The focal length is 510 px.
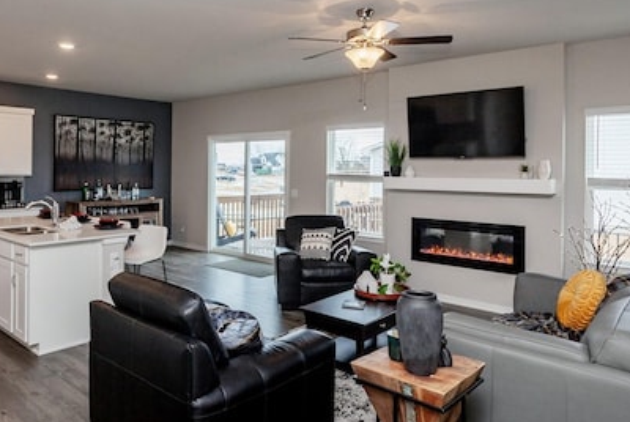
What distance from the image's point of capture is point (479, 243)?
5775mm

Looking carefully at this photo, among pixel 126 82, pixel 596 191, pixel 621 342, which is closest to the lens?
pixel 621 342

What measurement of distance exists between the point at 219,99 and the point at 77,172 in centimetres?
262

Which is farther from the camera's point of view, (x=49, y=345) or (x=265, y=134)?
(x=265, y=134)

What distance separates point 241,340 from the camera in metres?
2.41

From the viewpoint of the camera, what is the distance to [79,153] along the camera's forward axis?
785 cm

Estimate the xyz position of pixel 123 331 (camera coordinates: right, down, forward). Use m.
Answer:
(-0.91, 0.57, 2.34)

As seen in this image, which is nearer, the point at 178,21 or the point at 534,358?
the point at 534,358

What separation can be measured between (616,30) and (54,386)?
5387 mm

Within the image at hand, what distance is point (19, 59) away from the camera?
547cm

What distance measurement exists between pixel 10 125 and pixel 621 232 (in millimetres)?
7344

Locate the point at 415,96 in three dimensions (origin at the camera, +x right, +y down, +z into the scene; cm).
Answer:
(114, -134, 608)

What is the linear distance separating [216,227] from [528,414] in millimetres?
6949

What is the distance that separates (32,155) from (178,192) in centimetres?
273

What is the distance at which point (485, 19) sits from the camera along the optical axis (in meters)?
4.34

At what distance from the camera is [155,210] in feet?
28.3

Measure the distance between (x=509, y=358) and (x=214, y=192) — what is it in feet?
22.6

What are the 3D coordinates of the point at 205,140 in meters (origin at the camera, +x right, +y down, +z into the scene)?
(-1.94, -1.23, 8.75)

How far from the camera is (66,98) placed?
765 cm

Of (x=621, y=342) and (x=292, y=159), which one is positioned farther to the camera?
(x=292, y=159)

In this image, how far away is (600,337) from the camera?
2332 mm

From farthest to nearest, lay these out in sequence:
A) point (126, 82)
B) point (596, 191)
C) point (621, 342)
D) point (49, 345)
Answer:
point (126, 82) → point (596, 191) → point (49, 345) → point (621, 342)

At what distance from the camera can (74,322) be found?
4.05 metres
